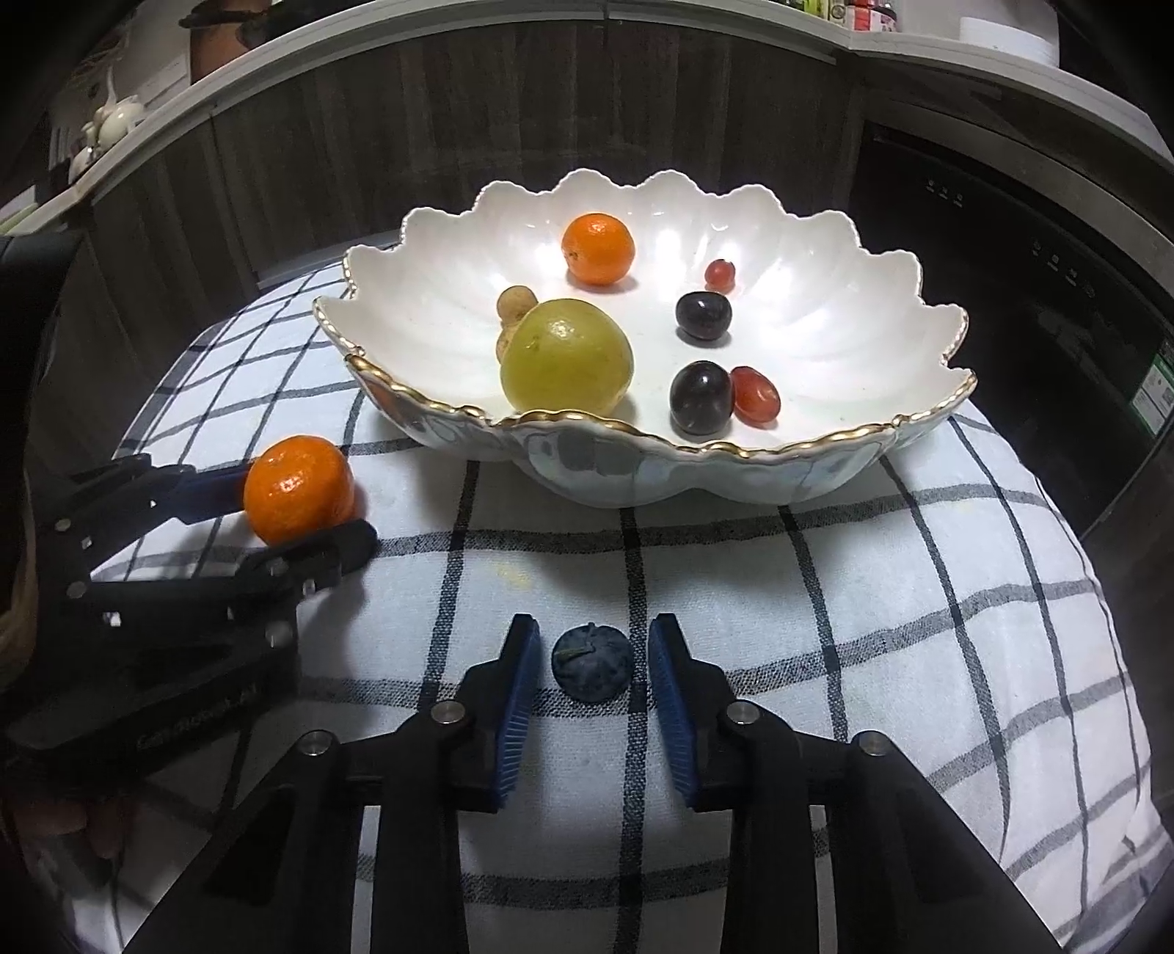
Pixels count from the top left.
Question: Which is nearer to the camera, would you say: the small dark blue plum located at column 593, row 657 or the bowl?
Answer: the small dark blue plum

Question: open gripper how much for the small dark blue plum located at column 593, row 657? Roughly is fine. Don't use digits.
Answer: two centimetres

